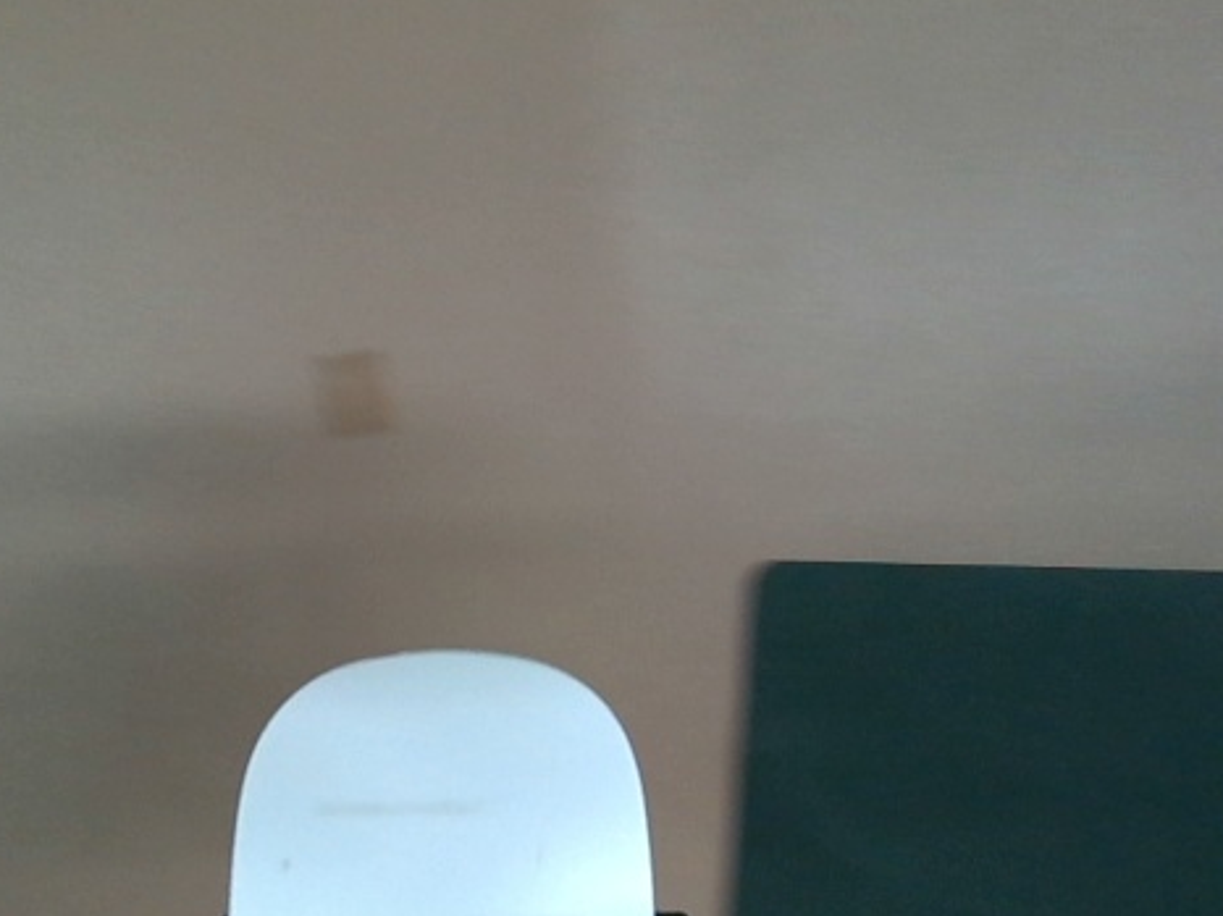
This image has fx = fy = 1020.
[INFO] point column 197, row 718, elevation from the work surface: 0.0 cm
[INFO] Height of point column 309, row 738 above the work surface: 23.3 cm
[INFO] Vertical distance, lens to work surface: 36.7 cm
